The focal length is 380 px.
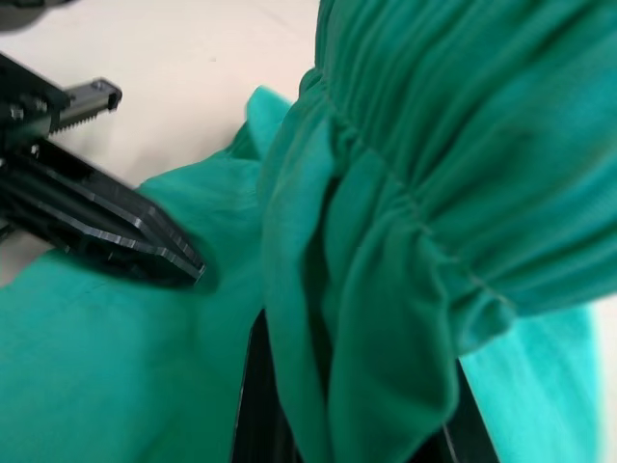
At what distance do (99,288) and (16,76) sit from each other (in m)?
0.079

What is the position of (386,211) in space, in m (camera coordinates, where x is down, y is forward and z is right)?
(-0.002, 0.061, 0.012)

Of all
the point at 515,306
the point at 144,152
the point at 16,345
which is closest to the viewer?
the point at 515,306

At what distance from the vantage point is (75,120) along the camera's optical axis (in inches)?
5.93

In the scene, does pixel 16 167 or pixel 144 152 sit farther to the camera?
pixel 144 152

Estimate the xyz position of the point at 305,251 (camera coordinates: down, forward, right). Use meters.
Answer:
(0.004, 0.067, -0.001)

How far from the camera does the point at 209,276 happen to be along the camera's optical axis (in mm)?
140

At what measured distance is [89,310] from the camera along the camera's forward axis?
126mm

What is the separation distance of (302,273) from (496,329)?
0.033 m

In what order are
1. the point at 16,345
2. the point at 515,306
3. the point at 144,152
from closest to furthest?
the point at 515,306 → the point at 16,345 → the point at 144,152

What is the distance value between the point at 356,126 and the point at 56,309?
0.383 ft

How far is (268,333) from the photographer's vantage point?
6.5 cm

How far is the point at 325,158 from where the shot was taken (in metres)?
0.068

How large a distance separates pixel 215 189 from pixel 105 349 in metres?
0.076

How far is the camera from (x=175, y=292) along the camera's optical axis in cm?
13.5

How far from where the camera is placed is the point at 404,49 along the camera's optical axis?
2.40 inches

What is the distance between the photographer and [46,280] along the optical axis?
0.422 ft

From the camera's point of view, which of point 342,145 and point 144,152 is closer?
point 342,145

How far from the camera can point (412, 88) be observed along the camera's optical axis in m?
0.060

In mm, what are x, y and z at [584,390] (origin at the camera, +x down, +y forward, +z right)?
(60, 139, 102)

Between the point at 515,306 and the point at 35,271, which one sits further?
the point at 35,271
